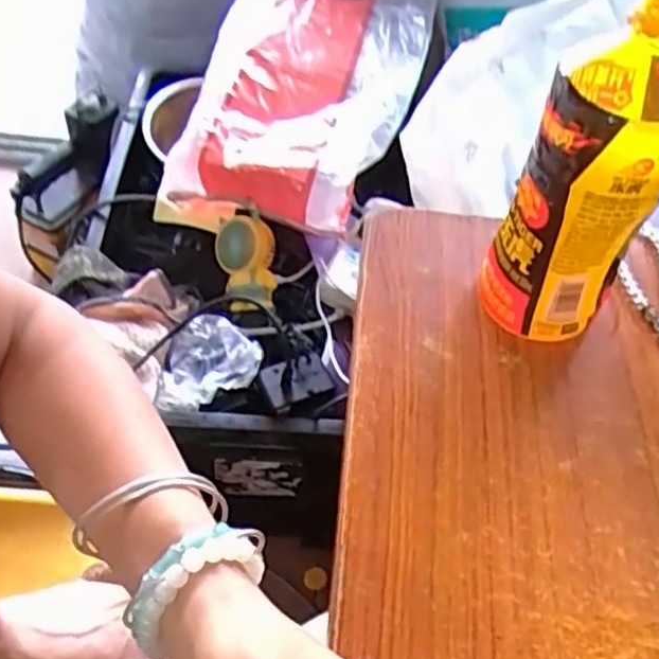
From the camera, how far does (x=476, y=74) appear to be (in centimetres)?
71.4

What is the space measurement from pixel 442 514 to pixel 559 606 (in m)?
0.065

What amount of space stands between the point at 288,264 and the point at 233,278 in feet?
0.389

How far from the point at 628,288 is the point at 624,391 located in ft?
0.255

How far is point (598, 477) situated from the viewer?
366mm

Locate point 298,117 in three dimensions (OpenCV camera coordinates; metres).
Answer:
(-0.037, -0.251, 0.848)

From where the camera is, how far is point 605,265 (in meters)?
0.369

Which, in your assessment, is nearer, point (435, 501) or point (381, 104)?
point (435, 501)

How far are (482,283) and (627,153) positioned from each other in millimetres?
131

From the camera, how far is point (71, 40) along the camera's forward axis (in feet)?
4.326

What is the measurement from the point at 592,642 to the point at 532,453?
9.4 cm

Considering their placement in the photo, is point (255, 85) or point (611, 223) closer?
point (611, 223)

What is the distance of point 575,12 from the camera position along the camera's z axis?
749mm

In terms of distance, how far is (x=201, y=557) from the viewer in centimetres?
24.8

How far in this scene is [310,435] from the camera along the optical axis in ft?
2.296

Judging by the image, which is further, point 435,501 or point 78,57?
point 78,57

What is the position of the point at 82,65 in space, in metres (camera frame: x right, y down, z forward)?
(-0.460, -0.492, 1.334)

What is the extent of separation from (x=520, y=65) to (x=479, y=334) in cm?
43.4

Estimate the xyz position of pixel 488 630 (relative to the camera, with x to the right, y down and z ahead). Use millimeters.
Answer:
(70, 132, 312)

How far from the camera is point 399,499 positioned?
0.349 meters

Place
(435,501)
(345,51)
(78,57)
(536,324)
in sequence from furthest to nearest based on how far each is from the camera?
(78,57) → (345,51) → (536,324) → (435,501)

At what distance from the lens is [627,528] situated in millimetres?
349

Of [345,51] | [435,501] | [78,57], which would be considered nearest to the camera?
[435,501]
